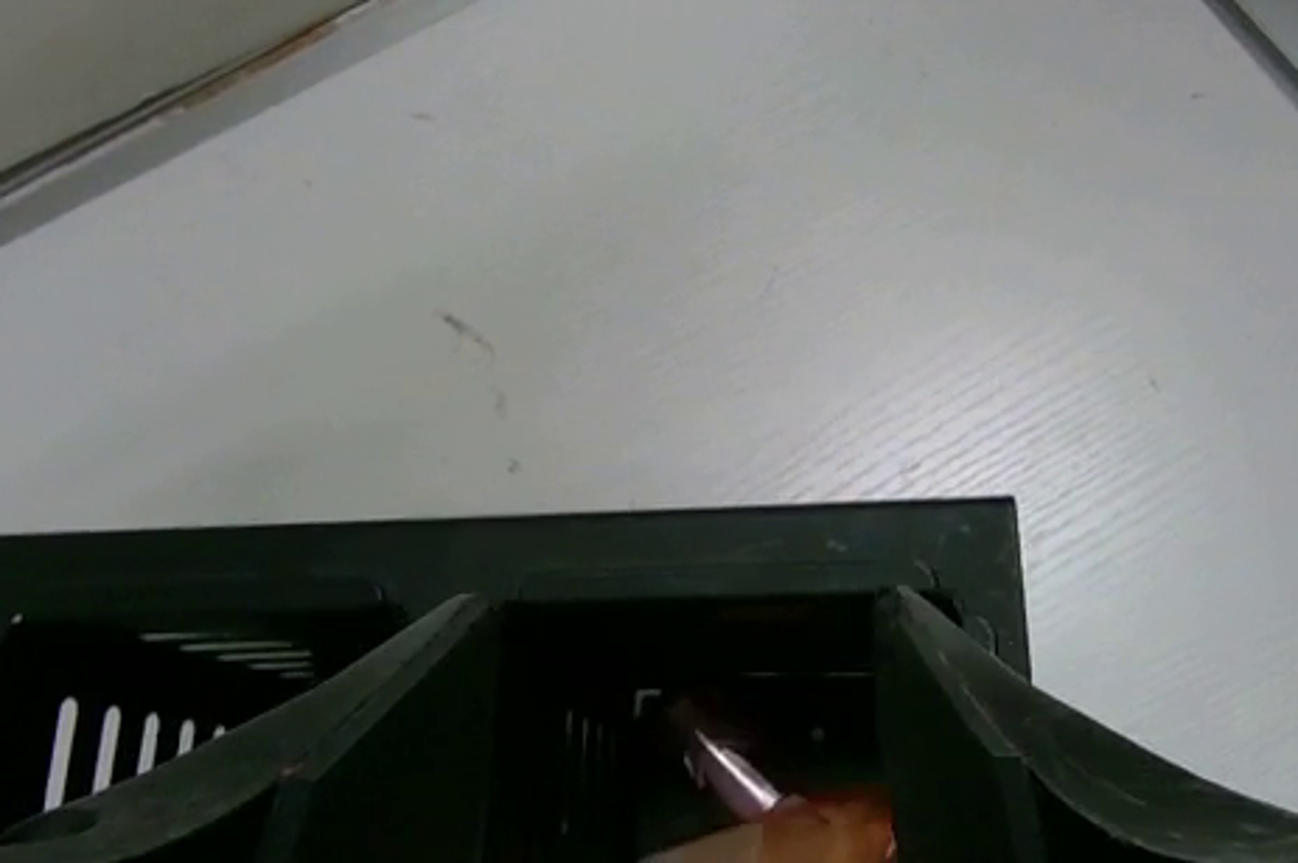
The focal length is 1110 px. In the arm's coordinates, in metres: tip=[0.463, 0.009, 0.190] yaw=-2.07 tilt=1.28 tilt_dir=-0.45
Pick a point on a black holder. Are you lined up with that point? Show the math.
Black holder: at (494, 553)
Spot straight below the gripper: (796, 764)
Error right in the image ≈ -0.038 m
Error up in the image ≈ 0.019 m
Image right, in the arm's axes = (cos(yaw), sin(yaw)) = (cos(-2.07), sin(-2.07)) = (-0.479, -0.878)
Image up, in the arm's axes = (-sin(yaw), cos(yaw)) = (0.878, -0.479)
Move = error right × image right + error up × image up = -0.038 × (-0.479, -0.878) + 0.019 × (0.878, -0.479) = (0.035, 0.024) m
New position = tip + move = (0.463, 0.009) + (0.035, 0.024) = (0.498, 0.033) m
Distance to move = √(0.035² + 0.024²) = 0.042 m
Lined up (within 0.02 m)? 0.042 ≥ 0.02, so no
